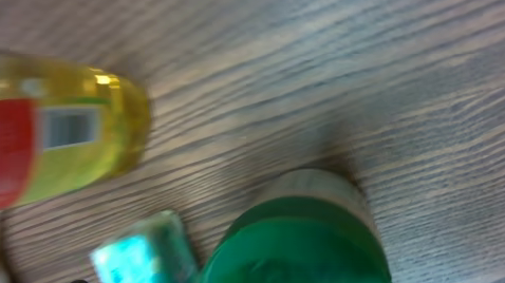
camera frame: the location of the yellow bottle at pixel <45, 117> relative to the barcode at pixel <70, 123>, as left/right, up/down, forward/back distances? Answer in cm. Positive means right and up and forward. [-0.3, 0.0, -1.1]
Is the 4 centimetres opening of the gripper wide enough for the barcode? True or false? True.
